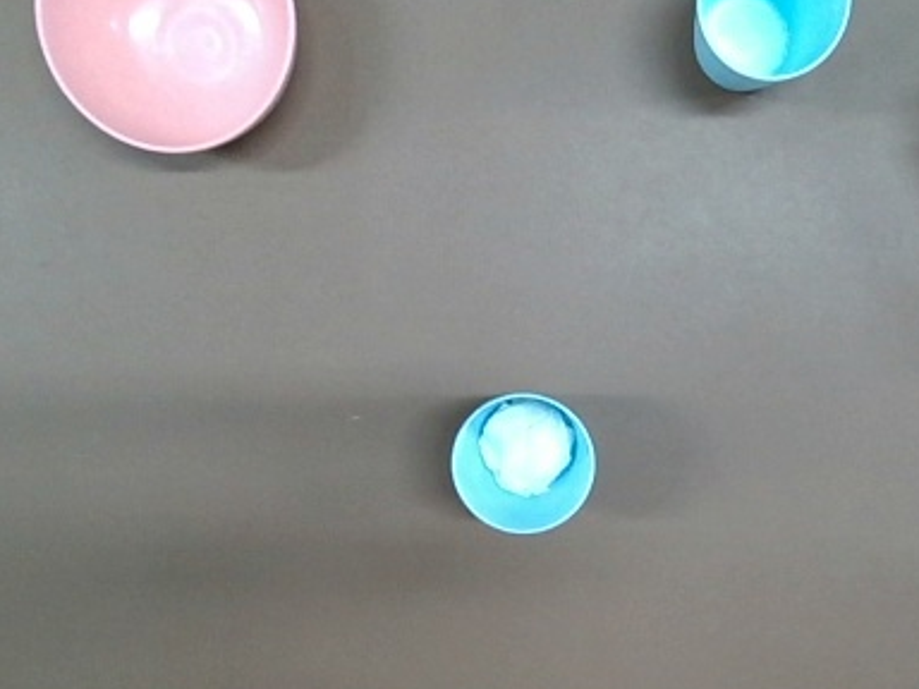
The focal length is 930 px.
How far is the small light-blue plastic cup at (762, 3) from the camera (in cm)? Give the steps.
Actual size ~ 8.4 cm
Endpoints: (697, 3), (850, 3)
Apparent size = 850 - 697 = 153 px
Depth = focal length * actual size / apparent size = 930 * 8.4 / 153 = 51.1 cm
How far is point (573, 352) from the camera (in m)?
0.564
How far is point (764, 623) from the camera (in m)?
0.598
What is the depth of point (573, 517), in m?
0.583
